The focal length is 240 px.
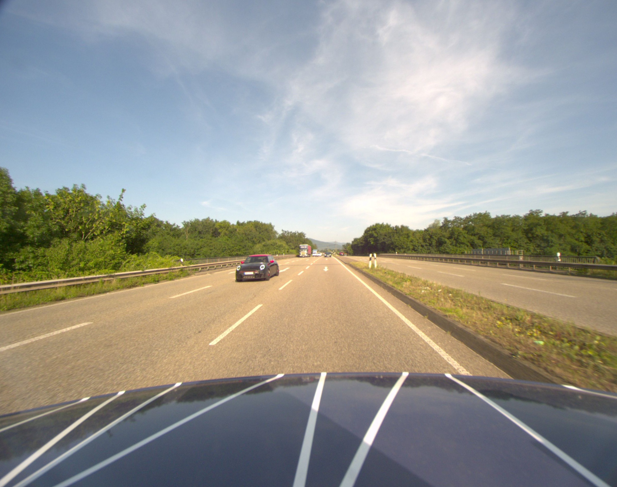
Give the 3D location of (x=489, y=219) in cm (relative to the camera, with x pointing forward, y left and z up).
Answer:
(6994, -5515, 732)

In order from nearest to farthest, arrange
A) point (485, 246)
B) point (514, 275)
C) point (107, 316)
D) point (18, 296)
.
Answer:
point (107, 316) < point (18, 296) < point (514, 275) < point (485, 246)

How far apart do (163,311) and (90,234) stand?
13.4m

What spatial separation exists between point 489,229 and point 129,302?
82288 mm

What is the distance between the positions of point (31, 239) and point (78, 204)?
5186mm

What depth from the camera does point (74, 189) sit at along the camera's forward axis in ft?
47.1

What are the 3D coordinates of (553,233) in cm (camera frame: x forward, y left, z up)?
(6384, -6952, 275)

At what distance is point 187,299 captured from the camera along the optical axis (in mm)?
9298

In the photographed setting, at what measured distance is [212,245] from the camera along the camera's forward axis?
82.3 meters

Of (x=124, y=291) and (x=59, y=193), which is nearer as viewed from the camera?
(x=124, y=291)

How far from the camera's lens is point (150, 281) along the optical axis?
13.8 m

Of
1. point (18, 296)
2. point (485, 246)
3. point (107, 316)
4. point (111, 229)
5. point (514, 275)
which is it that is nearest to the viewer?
point (107, 316)

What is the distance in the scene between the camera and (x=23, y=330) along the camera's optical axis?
612 cm

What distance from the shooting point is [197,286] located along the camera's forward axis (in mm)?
12921

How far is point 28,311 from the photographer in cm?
816

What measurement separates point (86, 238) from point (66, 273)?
17.2ft

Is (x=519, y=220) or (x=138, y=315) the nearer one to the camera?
(x=138, y=315)

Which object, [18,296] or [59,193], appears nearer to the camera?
[18,296]

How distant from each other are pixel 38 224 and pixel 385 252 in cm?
6841

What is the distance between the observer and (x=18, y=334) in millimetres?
5860

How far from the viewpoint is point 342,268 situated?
2119cm

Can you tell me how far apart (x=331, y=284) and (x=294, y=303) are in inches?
161

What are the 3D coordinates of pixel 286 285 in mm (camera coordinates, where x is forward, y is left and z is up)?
(11734, 984, -2058)
